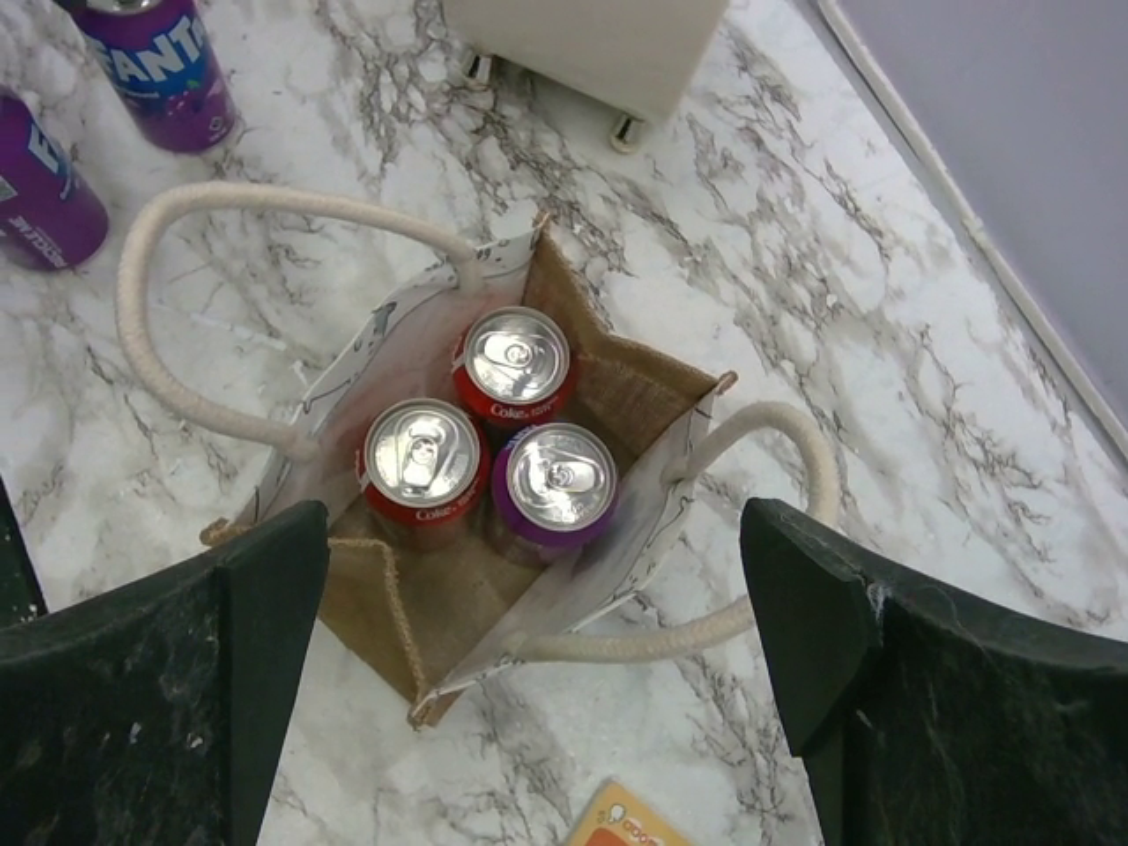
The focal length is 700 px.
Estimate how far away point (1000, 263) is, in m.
0.586
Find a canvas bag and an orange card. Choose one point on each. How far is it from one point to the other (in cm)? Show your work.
Canvas bag: pixel (441, 621), depth ≈ 41.7 cm
Orange card: pixel (617, 818), depth ≈ 39.5 cm
Offset in the image plane ≈ 15.0 cm
Depth offset = 41.7 - 39.5 = 2.2 cm
Straight-line distance = √(offset in the image plane² + depth offset²) = √(15.0² + 2.2²) = 15.2 cm
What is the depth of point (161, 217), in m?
0.236
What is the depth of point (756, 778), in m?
0.424
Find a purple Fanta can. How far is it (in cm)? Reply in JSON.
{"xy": [150, 44], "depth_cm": 38.8}
